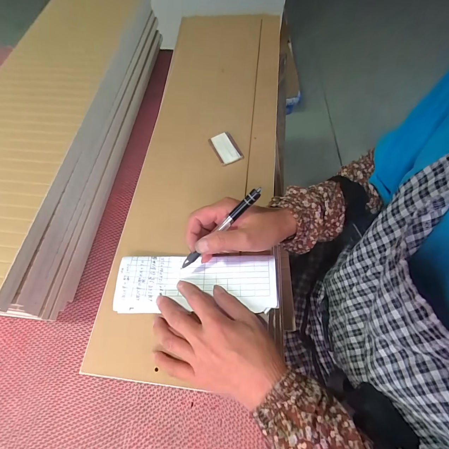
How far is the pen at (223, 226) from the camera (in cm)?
32.1
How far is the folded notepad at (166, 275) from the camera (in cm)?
35.2
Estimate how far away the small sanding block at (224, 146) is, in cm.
45.8
